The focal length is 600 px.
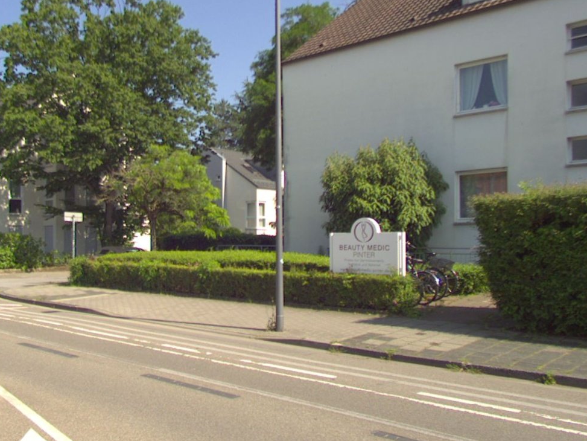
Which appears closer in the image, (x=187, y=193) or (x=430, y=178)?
(x=430, y=178)

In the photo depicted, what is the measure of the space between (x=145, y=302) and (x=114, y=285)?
3.91m

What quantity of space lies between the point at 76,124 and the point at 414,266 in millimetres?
18980

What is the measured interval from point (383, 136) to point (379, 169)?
2962 mm

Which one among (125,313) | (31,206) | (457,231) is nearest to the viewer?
(125,313)

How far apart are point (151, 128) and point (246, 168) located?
80.2ft

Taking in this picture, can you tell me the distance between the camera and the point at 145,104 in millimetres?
28423

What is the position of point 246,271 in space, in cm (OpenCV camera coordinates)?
(-114, 120, 1454)

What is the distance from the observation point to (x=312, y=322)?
10.8 metres

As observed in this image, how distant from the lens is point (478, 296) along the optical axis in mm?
13560

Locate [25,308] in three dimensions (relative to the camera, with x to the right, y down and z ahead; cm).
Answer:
(-571, 184, 1211)

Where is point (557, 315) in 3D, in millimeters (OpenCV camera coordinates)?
(4107, 1467, 10544)

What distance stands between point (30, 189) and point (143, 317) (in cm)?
2623

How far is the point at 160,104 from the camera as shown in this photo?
2945 centimetres

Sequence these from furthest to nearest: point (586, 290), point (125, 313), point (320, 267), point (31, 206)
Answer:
1. point (31, 206)
2. point (320, 267)
3. point (125, 313)
4. point (586, 290)

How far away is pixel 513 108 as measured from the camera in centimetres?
1708

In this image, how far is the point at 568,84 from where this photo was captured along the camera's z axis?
1649 centimetres

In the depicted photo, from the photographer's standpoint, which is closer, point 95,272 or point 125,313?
point 125,313

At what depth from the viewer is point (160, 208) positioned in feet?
69.7

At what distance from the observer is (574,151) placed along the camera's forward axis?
654 inches

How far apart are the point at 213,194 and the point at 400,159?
7.20 metres

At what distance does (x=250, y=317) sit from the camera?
457 inches

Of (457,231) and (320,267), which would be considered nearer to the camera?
(320,267)
